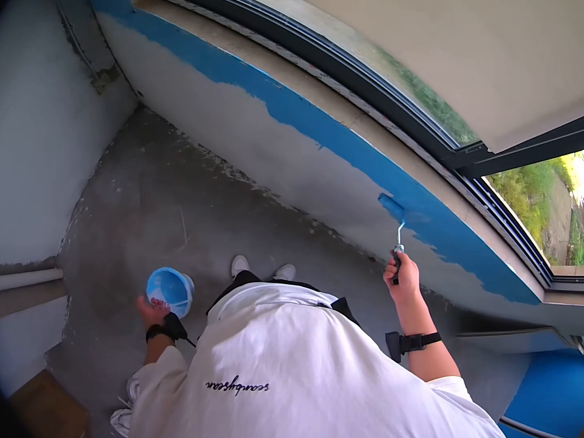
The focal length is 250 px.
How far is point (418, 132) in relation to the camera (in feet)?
1.602

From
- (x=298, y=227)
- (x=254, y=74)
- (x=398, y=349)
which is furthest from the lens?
(x=298, y=227)

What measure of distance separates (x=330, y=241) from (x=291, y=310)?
1.160 metres

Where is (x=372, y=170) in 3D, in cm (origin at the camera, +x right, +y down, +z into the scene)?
(21.1, -12.6, 62.1)

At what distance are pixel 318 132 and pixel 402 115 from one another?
0.219 metres

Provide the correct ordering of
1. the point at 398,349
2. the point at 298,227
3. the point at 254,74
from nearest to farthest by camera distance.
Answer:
the point at 398,349 → the point at 254,74 → the point at 298,227

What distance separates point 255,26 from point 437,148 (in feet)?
1.703

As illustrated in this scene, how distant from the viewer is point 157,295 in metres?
0.752

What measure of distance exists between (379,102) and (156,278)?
0.868 m

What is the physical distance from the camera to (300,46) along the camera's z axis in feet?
1.444

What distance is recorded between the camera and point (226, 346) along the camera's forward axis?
286 millimetres

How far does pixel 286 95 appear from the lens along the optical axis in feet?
1.700

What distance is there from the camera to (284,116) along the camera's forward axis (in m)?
0.611

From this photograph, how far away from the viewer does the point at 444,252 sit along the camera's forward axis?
825 mm

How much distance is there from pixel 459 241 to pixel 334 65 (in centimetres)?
65.2

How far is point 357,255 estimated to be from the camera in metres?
1.527

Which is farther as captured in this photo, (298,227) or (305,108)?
(298,227)

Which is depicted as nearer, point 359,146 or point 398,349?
point 398,349

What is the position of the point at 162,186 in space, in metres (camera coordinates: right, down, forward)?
(-0.782, -0.175, 1.334)

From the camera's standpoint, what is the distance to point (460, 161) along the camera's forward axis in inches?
19.19

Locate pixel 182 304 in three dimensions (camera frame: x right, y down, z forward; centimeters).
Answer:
(-37.5, 29.0, 74.8)

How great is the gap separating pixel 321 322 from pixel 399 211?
486 mm
